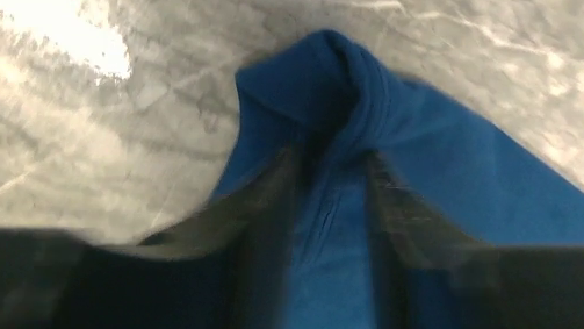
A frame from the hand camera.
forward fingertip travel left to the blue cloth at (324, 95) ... 0.016 m
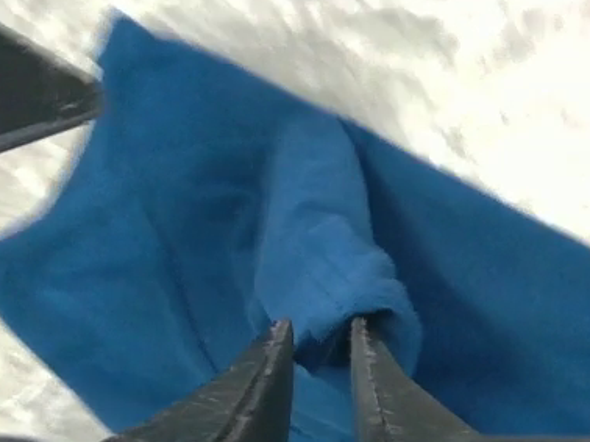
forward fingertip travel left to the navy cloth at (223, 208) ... 0.127 m
